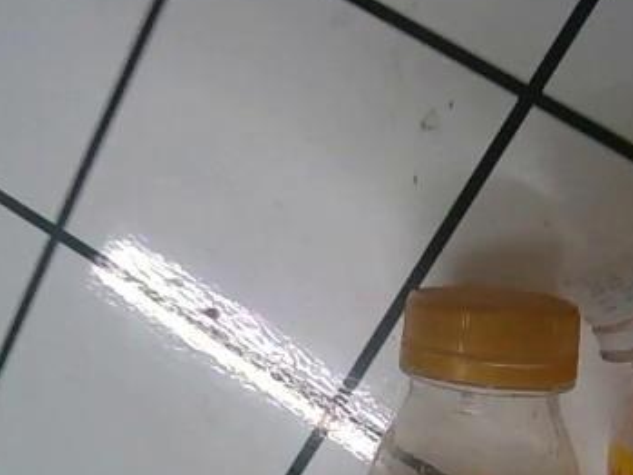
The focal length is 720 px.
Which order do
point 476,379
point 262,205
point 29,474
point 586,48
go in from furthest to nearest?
1. point 29,474
2. point 262,205
3. point 586,48
4. point 476,379

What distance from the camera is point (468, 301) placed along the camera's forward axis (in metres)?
0.16

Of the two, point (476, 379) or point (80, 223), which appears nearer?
point (476, 379)

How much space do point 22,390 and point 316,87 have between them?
0.442ft

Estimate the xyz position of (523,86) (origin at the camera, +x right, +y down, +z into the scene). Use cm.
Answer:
(5.2, -3.7, 18.4)

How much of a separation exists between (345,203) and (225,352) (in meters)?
0.06

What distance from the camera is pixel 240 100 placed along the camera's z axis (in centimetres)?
20.0

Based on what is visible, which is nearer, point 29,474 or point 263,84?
point 263,84

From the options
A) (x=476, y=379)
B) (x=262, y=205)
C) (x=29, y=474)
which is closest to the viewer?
(x=476, y=379)

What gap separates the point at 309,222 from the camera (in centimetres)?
20.0

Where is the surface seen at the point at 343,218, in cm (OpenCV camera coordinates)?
(0.7, -0.5, 19.7)

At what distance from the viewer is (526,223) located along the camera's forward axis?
187 mm

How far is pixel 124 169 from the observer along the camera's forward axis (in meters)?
0.21

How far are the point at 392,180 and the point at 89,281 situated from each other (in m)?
0.10

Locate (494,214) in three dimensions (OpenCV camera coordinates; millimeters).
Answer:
(46, -6, 189)

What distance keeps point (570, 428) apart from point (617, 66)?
9.3 cm

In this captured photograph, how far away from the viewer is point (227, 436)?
8.37 inches

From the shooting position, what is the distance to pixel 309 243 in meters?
0.20

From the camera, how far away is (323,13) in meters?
0.19

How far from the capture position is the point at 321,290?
201mm

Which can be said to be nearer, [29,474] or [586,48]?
[586,48]

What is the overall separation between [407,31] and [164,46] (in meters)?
0.07
